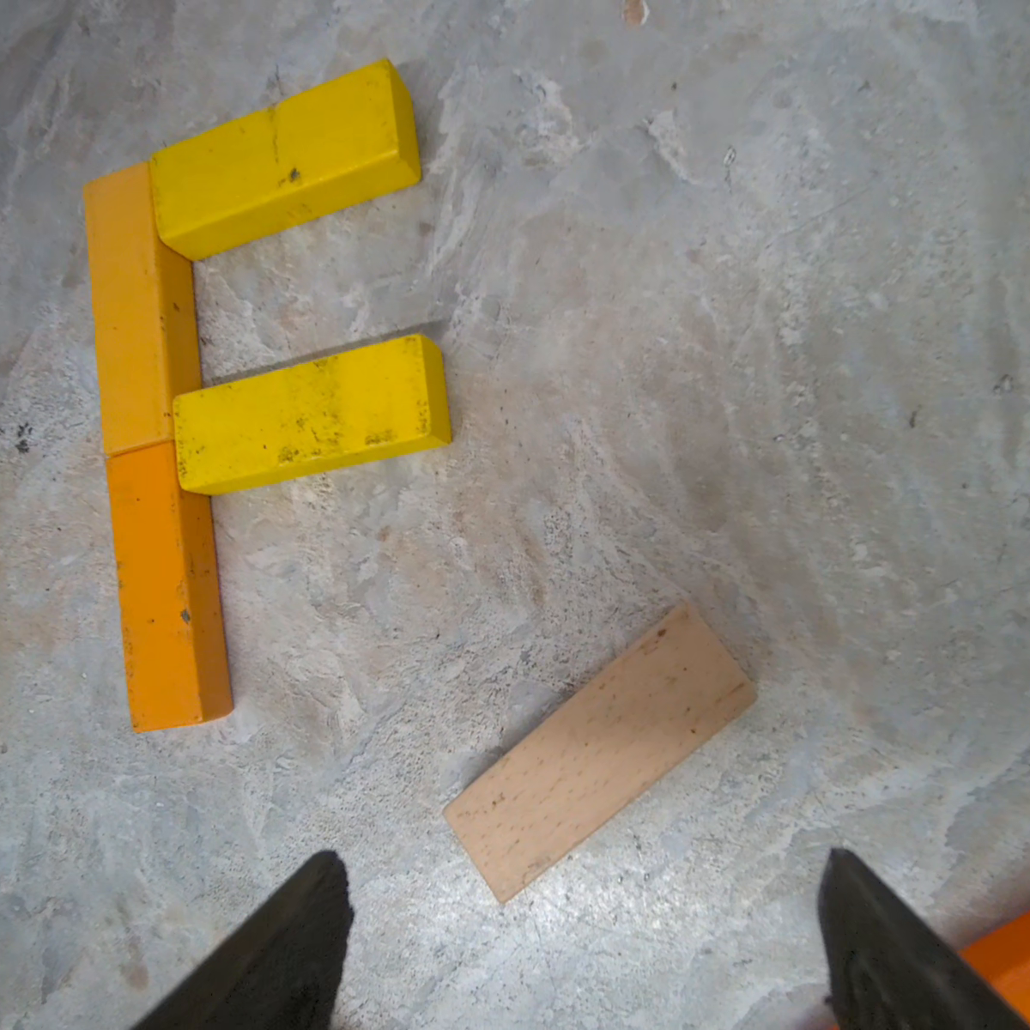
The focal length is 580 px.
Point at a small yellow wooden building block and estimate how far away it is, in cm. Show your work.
Position in the image: (345, 409)
Edges: (177, 447), (445, 386)
Span in pixels = √((445 − 177)² + (447 − 386)²) = 275 px
Real span ≈ 9.3 cm
Depth = focal length × real span / span in pixels = 580 × 9.3 / 275 = 19.6 cm
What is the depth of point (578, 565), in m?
0.176
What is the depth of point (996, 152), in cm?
15.6
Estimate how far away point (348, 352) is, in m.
0.180
